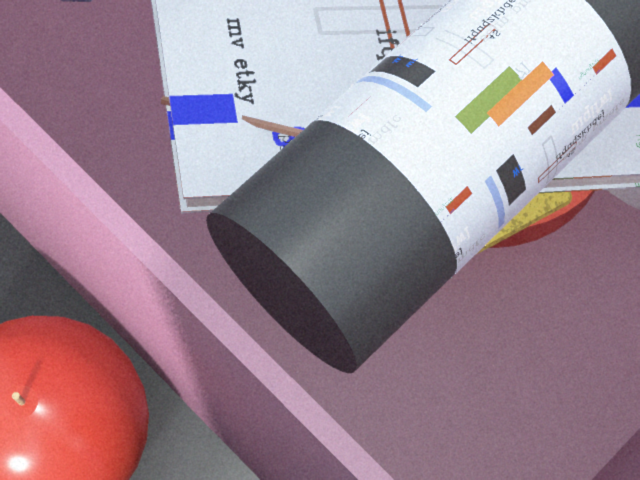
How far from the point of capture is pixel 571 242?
54.1 centimetres

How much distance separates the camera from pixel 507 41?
0.354 meters

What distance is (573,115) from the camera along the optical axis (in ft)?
1.182

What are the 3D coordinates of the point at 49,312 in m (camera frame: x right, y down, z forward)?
(-0.112, 0.030, 0.532)

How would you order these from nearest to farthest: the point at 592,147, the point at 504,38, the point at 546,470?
the point at 504,38, the point at 592,147, the point at 546,470

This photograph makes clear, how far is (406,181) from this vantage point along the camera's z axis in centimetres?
34.0

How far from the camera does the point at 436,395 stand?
1.706 ft

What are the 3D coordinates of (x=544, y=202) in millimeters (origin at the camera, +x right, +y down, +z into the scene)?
(86, -14, 494)

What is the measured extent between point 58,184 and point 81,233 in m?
0.042

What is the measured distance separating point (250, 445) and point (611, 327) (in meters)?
0.175

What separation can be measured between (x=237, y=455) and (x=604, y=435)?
0.484 ft

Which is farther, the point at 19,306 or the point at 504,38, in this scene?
the point at 19,306

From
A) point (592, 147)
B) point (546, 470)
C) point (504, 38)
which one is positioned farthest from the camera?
point (546, 470)

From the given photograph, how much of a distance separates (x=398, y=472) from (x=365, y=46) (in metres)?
0.175

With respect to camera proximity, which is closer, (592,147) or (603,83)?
(603,83)

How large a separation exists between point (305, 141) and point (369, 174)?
24mm

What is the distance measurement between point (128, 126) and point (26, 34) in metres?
0.065

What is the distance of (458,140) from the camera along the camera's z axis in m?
0.345

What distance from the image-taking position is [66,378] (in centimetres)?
45.2

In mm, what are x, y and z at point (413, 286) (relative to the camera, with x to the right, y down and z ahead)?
(25, 13, 346)

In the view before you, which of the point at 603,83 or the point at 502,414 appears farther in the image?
the point at 502,414

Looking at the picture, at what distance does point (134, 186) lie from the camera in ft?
1.795

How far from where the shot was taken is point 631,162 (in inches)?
17.09
